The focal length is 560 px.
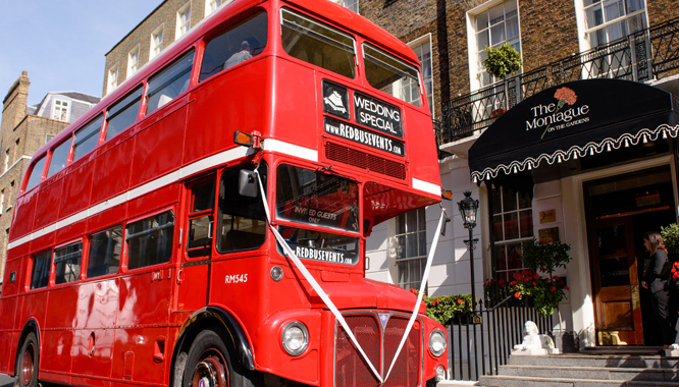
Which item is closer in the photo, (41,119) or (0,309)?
(0,309)

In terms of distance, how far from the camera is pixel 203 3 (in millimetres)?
22717

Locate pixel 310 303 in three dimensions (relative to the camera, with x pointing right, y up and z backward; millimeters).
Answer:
(-257, -988, -5042)

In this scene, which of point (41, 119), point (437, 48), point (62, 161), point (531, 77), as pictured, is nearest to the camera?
point (62, 161)

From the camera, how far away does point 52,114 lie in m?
38.9

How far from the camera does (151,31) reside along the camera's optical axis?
25.5m

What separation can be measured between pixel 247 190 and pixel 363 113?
1.73 m

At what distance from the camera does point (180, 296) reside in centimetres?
580

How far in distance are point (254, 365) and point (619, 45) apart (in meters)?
9.18

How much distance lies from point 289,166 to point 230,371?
1.85 m

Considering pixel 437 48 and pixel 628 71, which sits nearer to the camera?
pixel 628 71

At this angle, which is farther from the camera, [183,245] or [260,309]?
[183,245]

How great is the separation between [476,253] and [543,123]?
3.52 metres

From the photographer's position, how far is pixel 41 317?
9.06 meters

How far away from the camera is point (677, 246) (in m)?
8.33

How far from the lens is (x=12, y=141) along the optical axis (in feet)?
121

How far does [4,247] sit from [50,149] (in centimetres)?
2734

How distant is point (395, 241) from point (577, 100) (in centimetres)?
596

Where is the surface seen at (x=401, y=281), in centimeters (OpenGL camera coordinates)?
(146, -208, -1323)

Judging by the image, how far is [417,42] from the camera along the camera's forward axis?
14.3 meters

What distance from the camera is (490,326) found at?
1018 centimetres

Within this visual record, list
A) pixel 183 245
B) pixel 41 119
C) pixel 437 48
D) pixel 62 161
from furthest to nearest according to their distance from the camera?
pixel 41 119 > pixel 437 48 > pixel 62 161 > pixel 183 245

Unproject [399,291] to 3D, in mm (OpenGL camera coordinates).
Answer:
(620, -1019, -5813)
